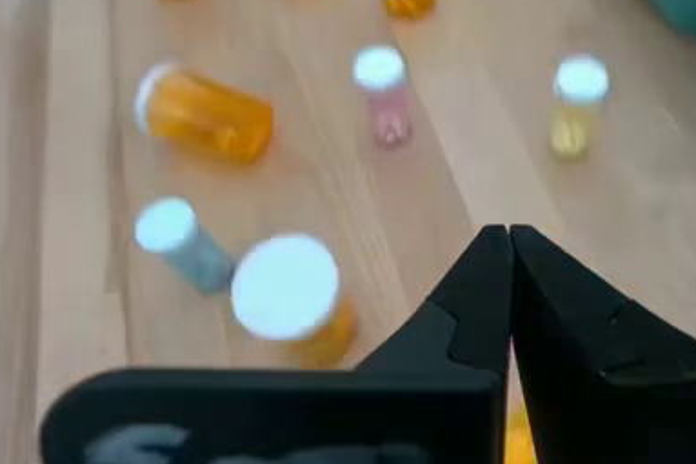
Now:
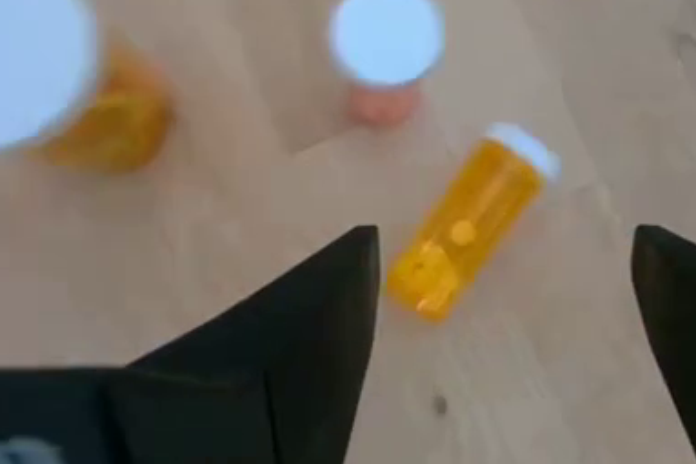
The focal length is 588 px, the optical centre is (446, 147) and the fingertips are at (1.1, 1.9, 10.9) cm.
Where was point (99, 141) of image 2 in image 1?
[318, 343]
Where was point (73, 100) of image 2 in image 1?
[320, 316]
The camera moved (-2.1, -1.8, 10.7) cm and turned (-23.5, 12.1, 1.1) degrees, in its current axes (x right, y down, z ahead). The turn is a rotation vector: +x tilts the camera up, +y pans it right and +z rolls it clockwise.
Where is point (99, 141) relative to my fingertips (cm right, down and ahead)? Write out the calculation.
In image 1: (318, 343)
Lens distortion: small
Corrected for the turn = (318, 343) rotated by (23.5, -12.1, -1.1) degrees = (190, 102)
Shift in x = 190 - 99 = 91 px
Pixels from centre = 190 - 446 = -256 px
Depth = (focal length × move right - pixels from centre × move ahead) / shift = (588 × (-2.1) - (-256) × 10.7) / 91 = (-1234.8 - (-2739.2)) / 91 = 1504.4 / 91 = 16.5 cm
Right of the camera = (x - centre x) × depth / focal length = (99 - 446) × 16.5 / 588 = -9.7 cm
Down from the camera = (y - centre y) × depth / focal length = (141 - 147) × 16.5 / 588 = -0.2 cm
Offset = (right, down, depth) - fingertips = (-9.7, -0.2, 16.5) - (1.1, 1.9, 10.9) = (-10.8, -2.1, 5.6) cm
If I closed now, would that point be between the fingertips? no
